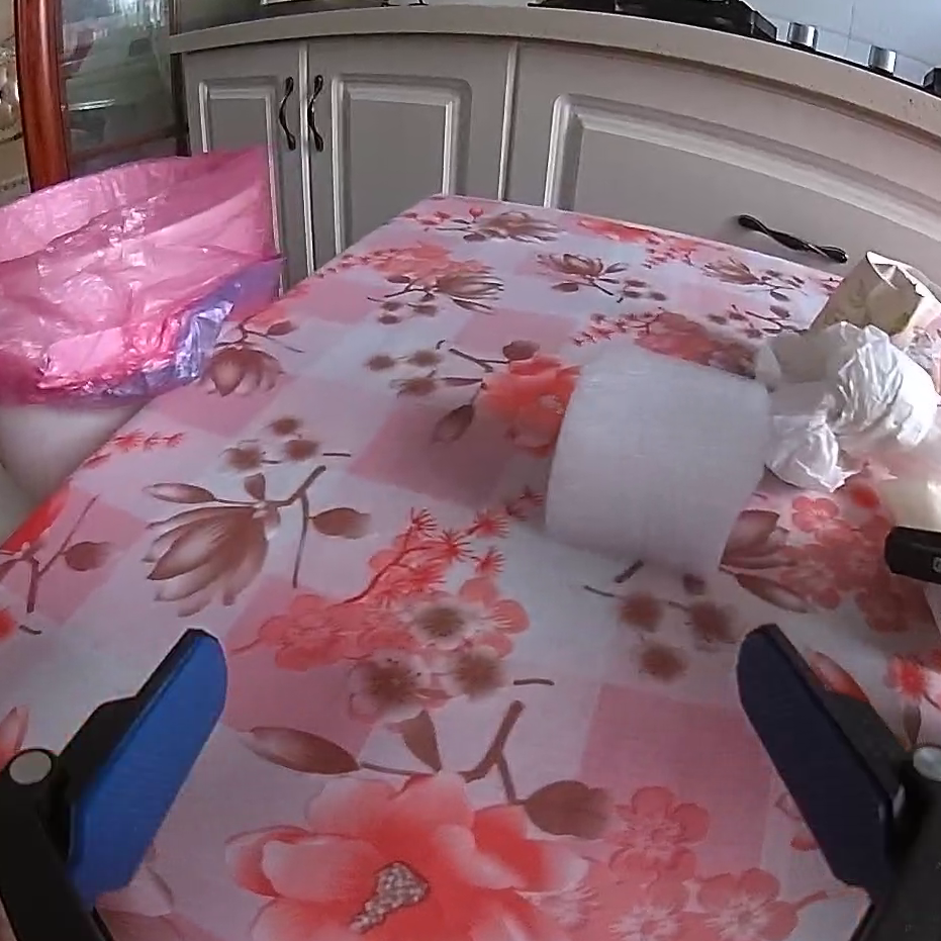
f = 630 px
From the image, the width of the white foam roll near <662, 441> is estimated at 6.5 cm.
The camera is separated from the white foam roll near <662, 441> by 19.1 cm.
